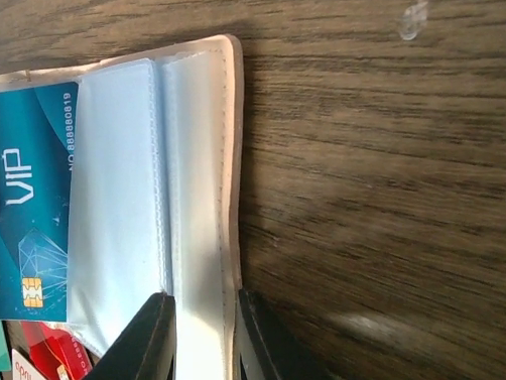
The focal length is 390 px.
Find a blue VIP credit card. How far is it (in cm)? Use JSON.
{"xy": [17, 133], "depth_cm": 13.9}
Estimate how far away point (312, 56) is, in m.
0.082
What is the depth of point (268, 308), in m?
0.081
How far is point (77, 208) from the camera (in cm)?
13.2
